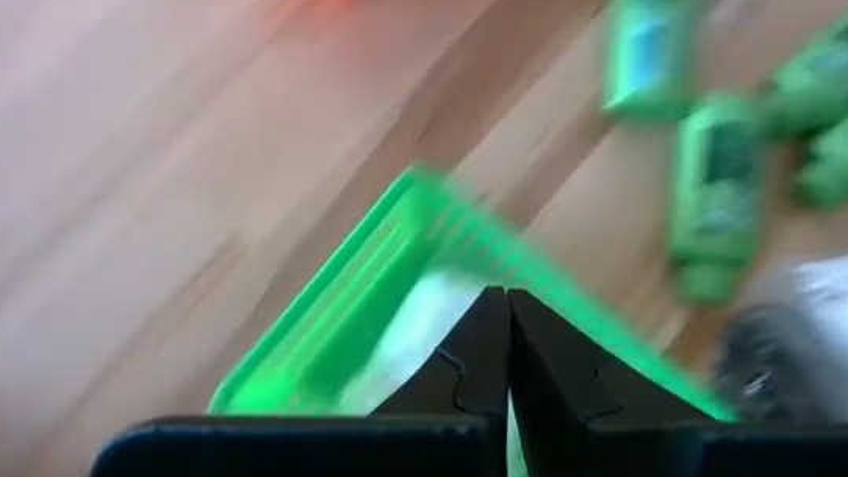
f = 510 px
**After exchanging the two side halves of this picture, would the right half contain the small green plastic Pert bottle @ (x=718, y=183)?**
no

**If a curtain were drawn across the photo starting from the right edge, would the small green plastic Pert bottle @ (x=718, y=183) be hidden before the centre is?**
yes

